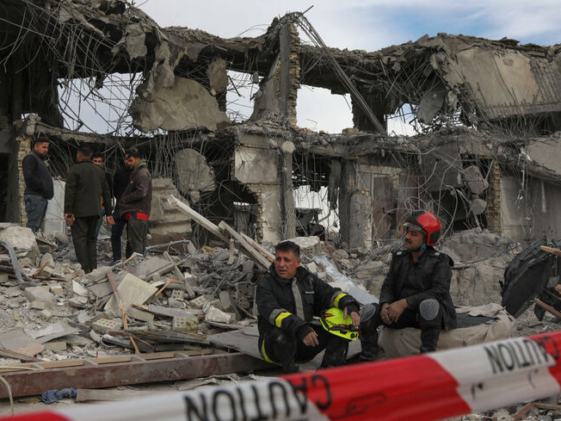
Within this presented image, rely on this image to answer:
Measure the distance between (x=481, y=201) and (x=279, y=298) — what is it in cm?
1166

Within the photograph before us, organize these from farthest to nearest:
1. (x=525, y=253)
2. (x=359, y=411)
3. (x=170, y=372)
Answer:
(x=525, y=253)
(x=170, y=372)
(x=359, y=411)

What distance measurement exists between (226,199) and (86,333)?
35.6 ft

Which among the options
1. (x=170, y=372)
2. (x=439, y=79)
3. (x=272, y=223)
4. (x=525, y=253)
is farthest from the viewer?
(x=439, y=79)

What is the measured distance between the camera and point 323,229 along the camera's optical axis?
647 inches

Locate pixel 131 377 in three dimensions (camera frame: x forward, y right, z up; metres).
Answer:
(4.44, -1.15, -1.29)

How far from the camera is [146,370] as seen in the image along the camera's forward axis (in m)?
4.49

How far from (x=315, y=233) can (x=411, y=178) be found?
127 inches

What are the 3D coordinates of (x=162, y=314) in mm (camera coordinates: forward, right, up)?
(6254, -1286, -1134)

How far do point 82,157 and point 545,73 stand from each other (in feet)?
50.6

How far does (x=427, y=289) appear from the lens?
453 cm

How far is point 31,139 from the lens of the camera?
13605mm

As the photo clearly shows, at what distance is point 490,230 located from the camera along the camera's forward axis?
575 inches

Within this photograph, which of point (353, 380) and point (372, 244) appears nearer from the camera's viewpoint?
point (353, 380)

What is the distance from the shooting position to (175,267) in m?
7.46

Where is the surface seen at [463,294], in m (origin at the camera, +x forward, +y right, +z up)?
(8.92, 2.91, -1.34)

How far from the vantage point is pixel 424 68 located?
17011 millimetres

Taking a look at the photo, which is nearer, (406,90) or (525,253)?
(525,253)

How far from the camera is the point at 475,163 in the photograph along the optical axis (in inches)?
609

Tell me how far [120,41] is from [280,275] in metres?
9.75

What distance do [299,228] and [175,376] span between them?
41.2 ft

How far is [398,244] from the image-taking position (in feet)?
38.4
